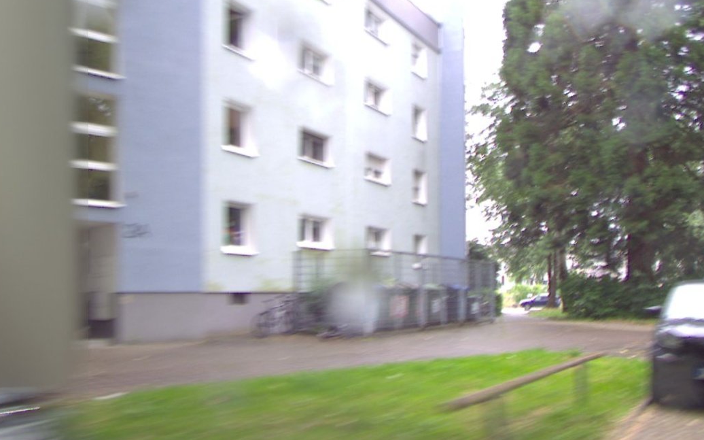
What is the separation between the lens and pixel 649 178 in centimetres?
2516

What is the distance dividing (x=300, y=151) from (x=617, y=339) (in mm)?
11087

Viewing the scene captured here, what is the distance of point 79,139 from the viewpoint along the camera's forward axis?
1867 centimetres

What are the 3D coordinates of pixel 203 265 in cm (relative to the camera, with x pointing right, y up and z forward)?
(-392, -116, 1766)

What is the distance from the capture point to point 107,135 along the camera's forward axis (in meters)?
15.6

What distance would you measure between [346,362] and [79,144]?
36.3 ft

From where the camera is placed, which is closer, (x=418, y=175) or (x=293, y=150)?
(x=293, y=150)

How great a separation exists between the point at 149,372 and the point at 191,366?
1031mm

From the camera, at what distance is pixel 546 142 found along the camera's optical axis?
92.2 feet

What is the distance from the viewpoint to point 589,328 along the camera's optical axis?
2125 centimetres

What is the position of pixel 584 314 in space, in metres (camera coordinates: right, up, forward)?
(9.52, -3.75, 27.71)

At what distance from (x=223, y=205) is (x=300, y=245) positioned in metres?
2.68

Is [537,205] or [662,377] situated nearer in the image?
[662,377]

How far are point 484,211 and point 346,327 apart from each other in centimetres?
4113

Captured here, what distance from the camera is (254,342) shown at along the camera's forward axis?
609 inches

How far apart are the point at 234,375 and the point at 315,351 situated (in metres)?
4.67

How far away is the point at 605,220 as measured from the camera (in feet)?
85.5

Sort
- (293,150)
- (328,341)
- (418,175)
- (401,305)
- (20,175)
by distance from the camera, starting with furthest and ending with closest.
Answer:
(418,175)
(293,150)
(401,305)
(328,341)
(20,175)

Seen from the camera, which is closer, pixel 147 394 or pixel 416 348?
pixel 147 394

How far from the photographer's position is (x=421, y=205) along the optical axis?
30.2 meters

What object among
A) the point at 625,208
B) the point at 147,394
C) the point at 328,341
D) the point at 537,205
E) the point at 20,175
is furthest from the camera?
the point at 537,205

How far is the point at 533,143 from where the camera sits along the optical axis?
28.0 m

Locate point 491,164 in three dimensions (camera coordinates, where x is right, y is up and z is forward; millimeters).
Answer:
(9087, 3369, 44777)
